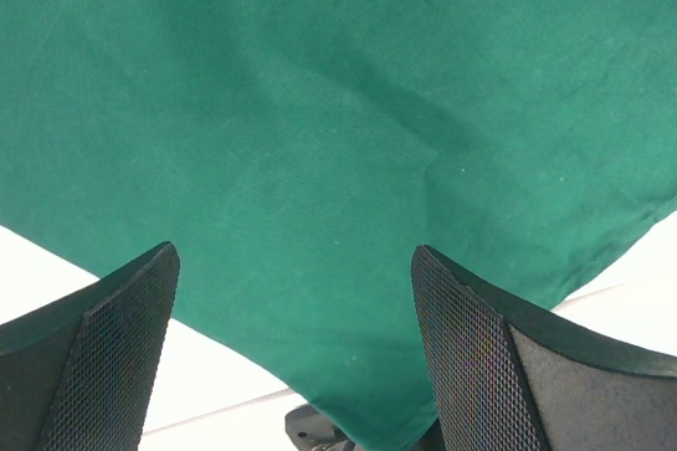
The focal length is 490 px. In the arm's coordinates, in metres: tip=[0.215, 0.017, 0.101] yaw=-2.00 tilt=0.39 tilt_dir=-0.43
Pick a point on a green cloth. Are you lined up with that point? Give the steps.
Green cloth: pixel (307, 83)
Where the gripper would land: (296, 144)
Error right in the image ~ 0.005 m
Error up in the image ~ 0.028 m
Image right, in the arm's axes = (cos(yaw), sin(yaw)) = (cos(-2.00), sin(-2.00)) = (-0.416, -0.909)
Image up, in the arm's axes = (-sin(yaw), cos(yaw)) = (0.909, -0.416)
Move = error right * image right + error up * image up = 0.005 * (-0.416, -0.909) + 0.028 * (0.909, -0.416) = (0.023, -0.016) m
Target = tip + move = (0.215, 0.017) + (0.023, -0.016) = (0.238, 0.001) m
Length of the move = sqrt(0.023**2 + (-0.016)**2) = 0.028 m
Lined up (within 0.02 m)? 0.028 >= 0.02, so no
